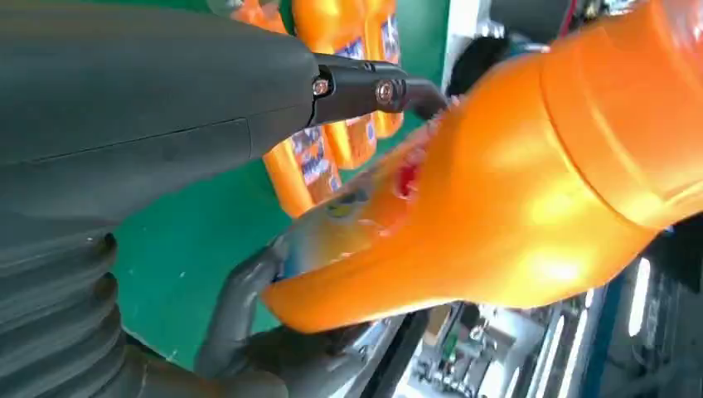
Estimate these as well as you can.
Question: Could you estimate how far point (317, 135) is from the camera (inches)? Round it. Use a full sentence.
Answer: The range from the camera to point (317, 135) is 16 in.

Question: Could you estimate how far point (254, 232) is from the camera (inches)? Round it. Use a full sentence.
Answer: The range from the camera to point (254, 232) is 17 in.

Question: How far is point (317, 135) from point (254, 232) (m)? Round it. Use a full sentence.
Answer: The distance from point (317, 135) to point (254, 232) is 0.15 m.

